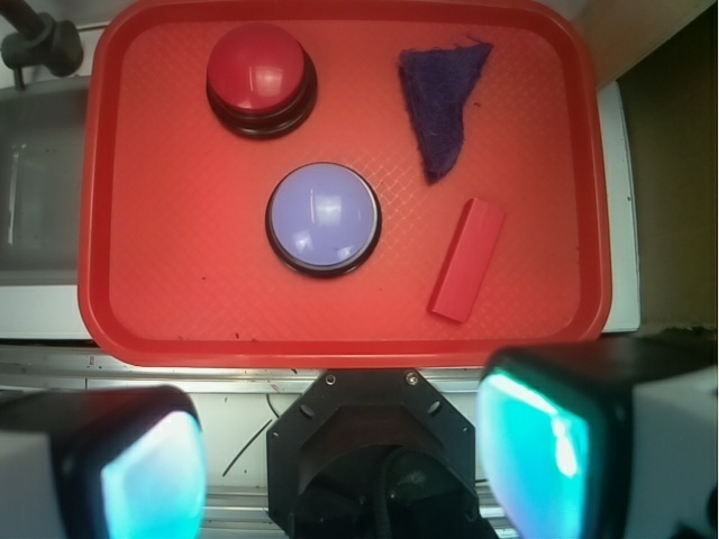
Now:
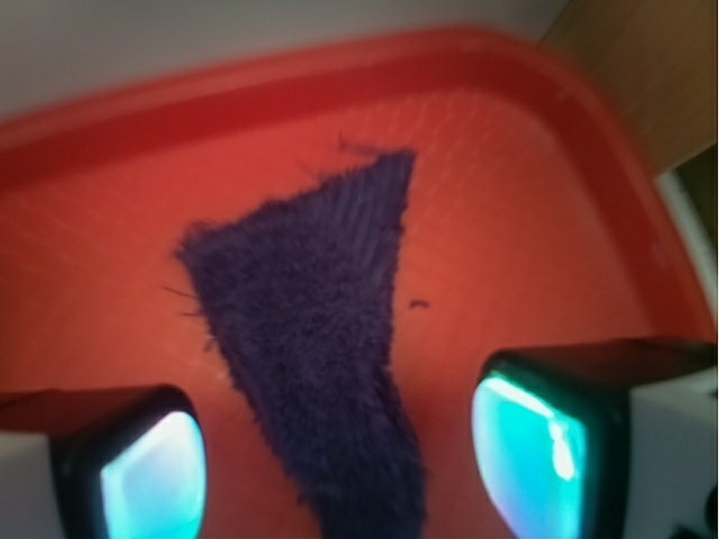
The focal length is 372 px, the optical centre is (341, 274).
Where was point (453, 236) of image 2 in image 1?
[500, 85]
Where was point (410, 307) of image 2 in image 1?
[475, 104]
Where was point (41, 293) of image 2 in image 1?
[346, 59]
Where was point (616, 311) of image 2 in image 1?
[558, 136]
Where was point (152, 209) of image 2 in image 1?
[391, 42]
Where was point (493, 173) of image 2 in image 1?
[526, 68]
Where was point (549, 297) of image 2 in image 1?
[531, 120]
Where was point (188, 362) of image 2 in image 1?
[393, 96]
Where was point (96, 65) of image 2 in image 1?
out of view
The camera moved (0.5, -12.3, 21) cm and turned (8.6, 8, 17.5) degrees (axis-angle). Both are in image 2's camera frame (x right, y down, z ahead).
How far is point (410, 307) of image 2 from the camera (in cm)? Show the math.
In image 1: (475, 104)
Lens distortion: small
Corrected for the turn = (475, 104) rotated by (-8.6, -8, -17.5) degrees = (370, 149)
Parallax in y = 149 - 307 = -158 px
Pixels from centre = 149 - 274 = -125 px
Depth = (focal length * move down - pixels from centre * move ahead) / parallax = (372 * (-12.3) - (-125) * 21) / (-158) = (-4575.6 - (-2625)) / (-158) = -1950.6 / (-158) = 12.3 cm
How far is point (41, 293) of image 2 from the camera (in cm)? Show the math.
In image 1: (346, 59)
Lens distortion: too large to triangulate
Depth ≈ 10.4 cm
